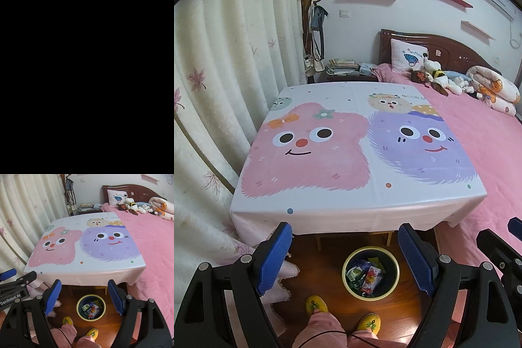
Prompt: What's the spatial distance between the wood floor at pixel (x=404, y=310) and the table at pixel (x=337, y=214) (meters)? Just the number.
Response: 0.83

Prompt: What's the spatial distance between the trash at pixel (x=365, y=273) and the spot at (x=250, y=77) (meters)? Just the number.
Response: 1.02

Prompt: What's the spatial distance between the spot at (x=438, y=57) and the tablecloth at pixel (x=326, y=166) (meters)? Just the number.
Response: 1.80

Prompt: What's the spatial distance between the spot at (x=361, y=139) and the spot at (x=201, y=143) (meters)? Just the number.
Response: 0.44

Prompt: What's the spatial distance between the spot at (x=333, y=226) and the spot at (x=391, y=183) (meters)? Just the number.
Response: 0.18

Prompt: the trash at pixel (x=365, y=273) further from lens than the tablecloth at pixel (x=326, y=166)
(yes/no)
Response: Yes

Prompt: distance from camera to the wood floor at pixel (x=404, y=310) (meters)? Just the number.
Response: 0.67

